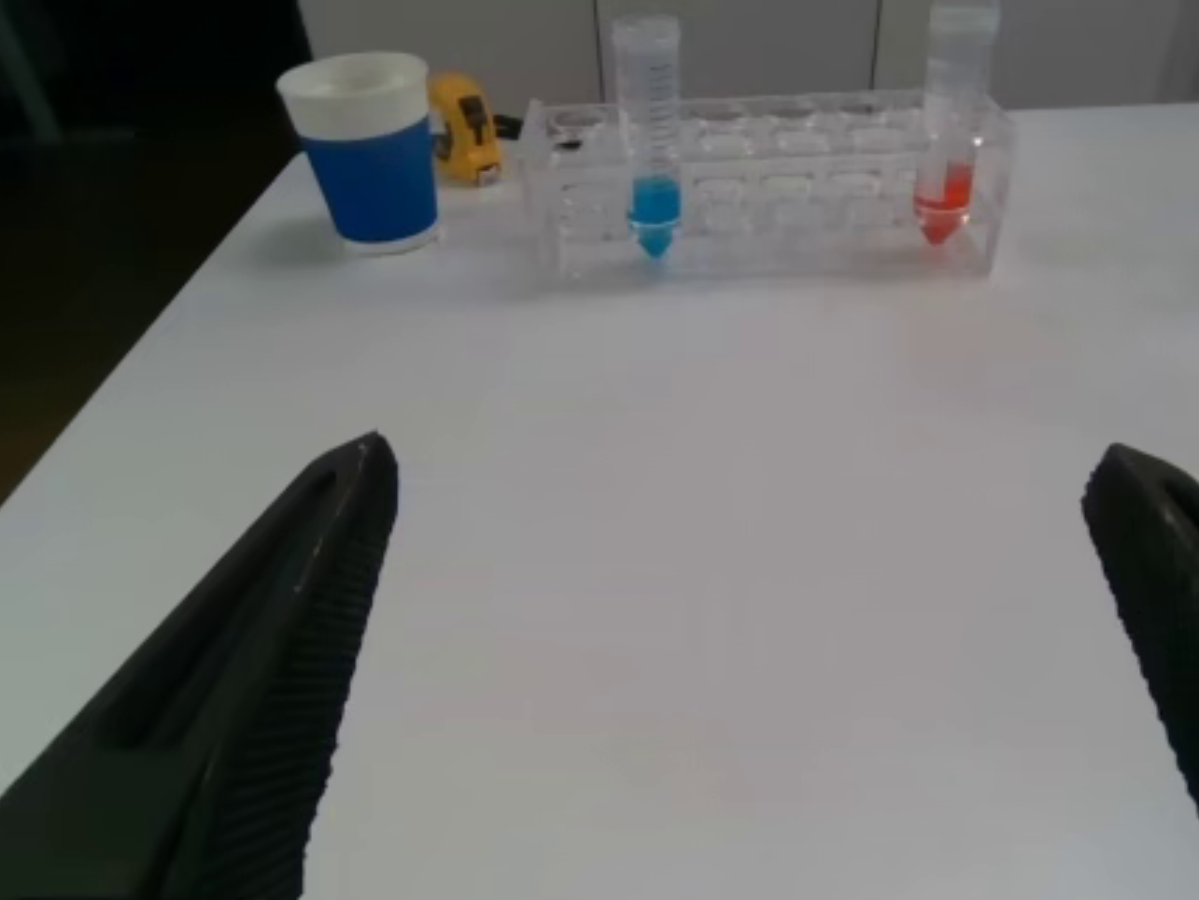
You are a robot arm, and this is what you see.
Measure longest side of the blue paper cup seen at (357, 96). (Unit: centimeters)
Approximately 10.6 centimeters.
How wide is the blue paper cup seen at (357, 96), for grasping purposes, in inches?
2.5 inches
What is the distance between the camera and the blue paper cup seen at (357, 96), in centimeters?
45.1 centimeters or so.
